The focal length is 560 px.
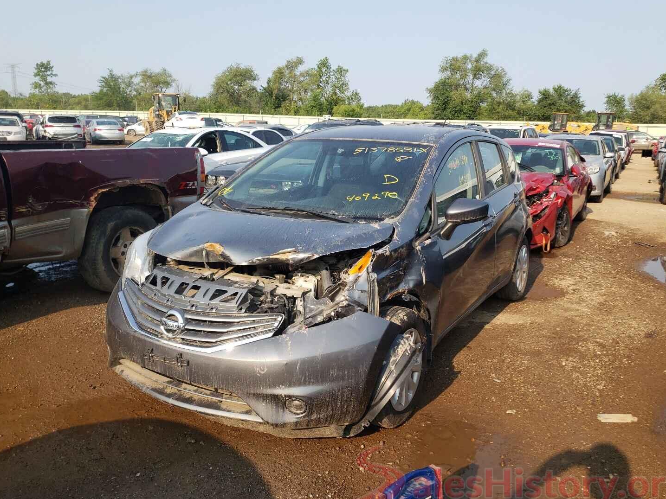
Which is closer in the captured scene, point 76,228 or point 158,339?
point 158,339

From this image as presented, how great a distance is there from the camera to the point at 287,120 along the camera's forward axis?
5329 centimetres

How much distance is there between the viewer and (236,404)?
3.05 metres

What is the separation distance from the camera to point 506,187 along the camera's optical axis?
5540mm

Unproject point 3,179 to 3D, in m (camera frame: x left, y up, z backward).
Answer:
(2.74, 0.58, -4.68)

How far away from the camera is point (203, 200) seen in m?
4.47

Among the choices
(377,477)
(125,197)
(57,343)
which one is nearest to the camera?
(377,477)

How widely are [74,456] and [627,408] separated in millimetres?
3602

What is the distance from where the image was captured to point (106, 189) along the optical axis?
18.3 ft

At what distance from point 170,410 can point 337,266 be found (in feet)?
4.89

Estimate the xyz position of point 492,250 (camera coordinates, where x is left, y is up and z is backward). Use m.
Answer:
(-1.40, -0.01, -4.89)

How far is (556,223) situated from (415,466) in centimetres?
649

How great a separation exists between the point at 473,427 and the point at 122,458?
215cm

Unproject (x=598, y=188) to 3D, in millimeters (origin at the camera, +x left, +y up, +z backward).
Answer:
(-6534, 1504, -13753)

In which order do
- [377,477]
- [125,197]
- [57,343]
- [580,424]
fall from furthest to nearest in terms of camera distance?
1. [125,197]
2. [57,343]
3. [580,424]
4. [377,477]

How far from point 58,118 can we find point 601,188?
27507 mm

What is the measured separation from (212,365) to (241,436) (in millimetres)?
691

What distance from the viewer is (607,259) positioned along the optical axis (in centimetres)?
816

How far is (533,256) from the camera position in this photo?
8444 millimetres

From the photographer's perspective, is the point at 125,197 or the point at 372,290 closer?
the point at 372,290

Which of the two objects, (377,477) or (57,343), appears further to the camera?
(57,343)

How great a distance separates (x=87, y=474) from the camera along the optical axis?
3.04m

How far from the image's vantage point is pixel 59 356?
14.8 ft
